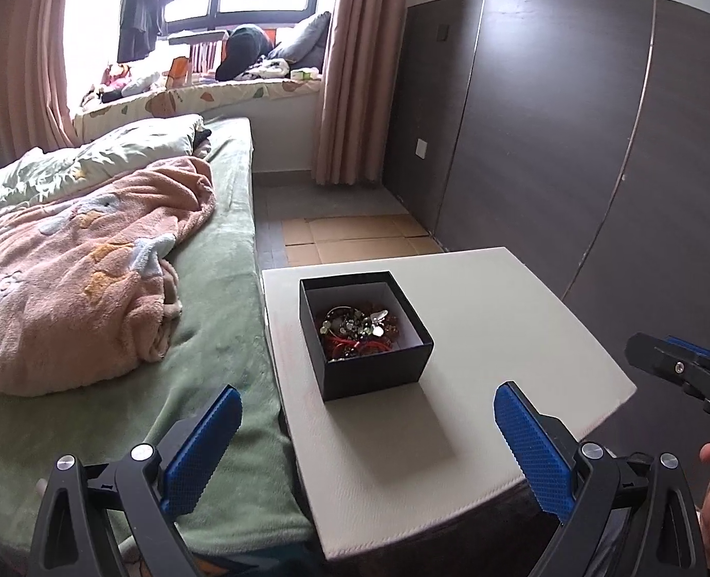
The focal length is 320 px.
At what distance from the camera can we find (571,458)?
0.198 feet

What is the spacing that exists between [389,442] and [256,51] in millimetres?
2262

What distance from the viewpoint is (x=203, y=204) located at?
0.568 meters

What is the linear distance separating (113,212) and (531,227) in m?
1.084

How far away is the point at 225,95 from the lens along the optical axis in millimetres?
1402

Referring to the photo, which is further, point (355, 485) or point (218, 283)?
point (218, 283)

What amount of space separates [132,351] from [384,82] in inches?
69.45

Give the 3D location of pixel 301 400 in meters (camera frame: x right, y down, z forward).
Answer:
(-0.052, 0.107, 0.287)

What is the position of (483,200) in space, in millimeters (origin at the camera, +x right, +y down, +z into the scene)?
(490, -341, 1109)

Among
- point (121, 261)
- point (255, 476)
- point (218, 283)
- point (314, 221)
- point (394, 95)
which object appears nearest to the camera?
point (255, 476)

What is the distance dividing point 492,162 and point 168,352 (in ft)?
3.736

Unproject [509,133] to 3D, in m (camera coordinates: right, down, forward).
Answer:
(0.527, -0.542, 0.905)

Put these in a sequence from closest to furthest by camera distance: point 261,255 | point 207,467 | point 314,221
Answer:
point 207,467 < point 261,255 < point 314,221

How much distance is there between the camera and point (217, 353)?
0.319 metres

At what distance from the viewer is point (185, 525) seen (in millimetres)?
172

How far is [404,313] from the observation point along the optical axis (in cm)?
33.2

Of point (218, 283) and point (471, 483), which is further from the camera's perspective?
point (218, 283)

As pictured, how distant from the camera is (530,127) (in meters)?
0.808

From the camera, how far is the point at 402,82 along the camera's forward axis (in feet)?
5.023

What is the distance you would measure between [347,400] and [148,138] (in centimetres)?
89.6

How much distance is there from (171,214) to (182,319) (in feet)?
0.857

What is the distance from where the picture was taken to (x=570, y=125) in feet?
2.161

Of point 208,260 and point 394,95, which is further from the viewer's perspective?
point 394,95
